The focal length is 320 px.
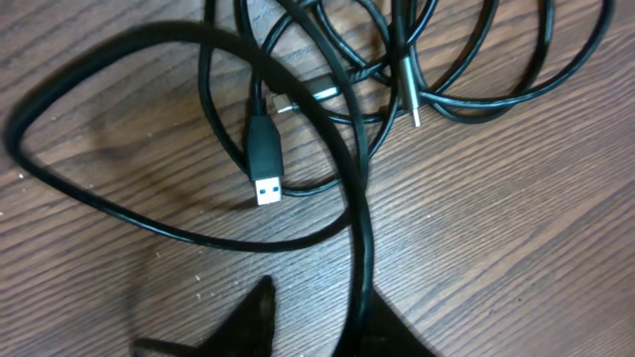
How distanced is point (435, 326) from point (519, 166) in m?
0.113

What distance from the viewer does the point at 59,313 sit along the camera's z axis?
0.155 m

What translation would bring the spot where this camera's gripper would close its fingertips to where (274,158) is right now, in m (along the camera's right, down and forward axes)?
(-0.019, -0.043, 0.049)

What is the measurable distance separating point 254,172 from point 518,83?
0.481ft

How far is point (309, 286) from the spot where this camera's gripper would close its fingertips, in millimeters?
88

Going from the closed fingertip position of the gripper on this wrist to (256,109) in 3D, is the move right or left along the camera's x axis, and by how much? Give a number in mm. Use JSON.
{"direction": "left", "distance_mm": 26}

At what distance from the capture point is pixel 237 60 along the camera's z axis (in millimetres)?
141

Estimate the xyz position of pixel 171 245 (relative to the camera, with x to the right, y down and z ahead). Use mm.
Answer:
(-72, 33, 157)

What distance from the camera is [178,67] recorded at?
0.137 m

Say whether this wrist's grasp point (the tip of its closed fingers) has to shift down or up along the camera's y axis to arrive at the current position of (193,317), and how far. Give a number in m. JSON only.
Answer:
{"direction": "down", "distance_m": 0.040}

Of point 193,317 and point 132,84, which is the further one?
point 193,317

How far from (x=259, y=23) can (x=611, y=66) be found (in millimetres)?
195

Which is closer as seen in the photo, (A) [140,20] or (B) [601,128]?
(A) [140,20]

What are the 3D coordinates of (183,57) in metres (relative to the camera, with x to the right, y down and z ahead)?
(-0.058, -0.052, 0.136)

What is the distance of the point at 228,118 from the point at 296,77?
3.6cm

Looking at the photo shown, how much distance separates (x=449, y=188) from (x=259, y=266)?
113 mm

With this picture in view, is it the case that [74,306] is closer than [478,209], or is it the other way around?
[74,306]

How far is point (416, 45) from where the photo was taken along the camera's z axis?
154mm

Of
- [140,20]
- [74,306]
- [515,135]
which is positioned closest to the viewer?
[140,20]

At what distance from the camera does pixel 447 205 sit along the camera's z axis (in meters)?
0.183

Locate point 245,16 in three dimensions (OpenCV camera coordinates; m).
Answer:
(-0.030, -0.068, 0.134)

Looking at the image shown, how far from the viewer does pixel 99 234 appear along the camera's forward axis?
0.489 ft

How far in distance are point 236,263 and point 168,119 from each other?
0.256 ft

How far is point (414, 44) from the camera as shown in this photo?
0.492ft

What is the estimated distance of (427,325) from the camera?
0.205 m

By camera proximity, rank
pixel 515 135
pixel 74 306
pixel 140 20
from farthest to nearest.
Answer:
pixel 515 135
pixel 74 306
pixel 140 20

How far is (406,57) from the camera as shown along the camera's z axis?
5.06 inches
